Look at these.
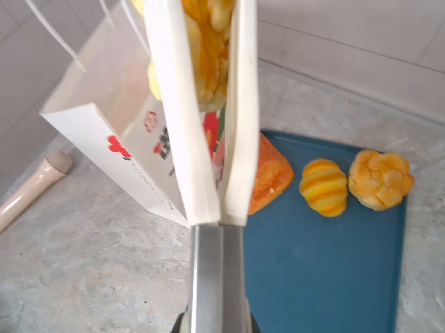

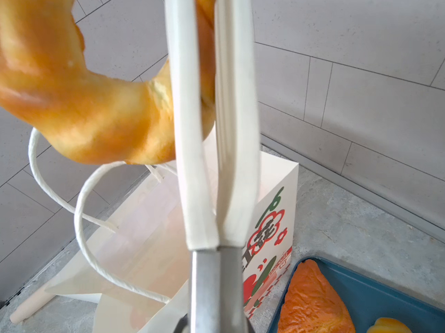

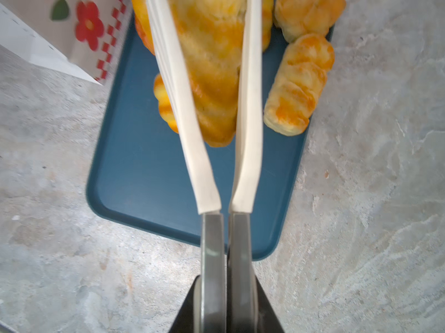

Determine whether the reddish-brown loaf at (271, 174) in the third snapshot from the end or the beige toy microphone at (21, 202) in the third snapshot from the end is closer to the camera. The reddish-brown loaf.
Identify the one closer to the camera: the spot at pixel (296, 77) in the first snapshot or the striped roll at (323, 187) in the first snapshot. The striped roll at (323, 187) in the first snapshot.
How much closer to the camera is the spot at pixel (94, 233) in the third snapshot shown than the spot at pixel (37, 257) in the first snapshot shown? 19.9 cm.
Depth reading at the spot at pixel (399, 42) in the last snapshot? 28.9 cm.
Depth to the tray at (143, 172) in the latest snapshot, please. 26.0 cm.
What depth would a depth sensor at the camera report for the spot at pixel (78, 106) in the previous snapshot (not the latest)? 10.5 cm.
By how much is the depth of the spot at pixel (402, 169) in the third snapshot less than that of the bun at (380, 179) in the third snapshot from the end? 10.8 cm.
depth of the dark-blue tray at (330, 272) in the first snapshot 37.2 cm.
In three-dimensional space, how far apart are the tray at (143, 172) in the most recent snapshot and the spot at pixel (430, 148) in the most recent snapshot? 41.6 cm.
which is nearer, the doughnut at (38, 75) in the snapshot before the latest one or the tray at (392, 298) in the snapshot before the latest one The doughnut.
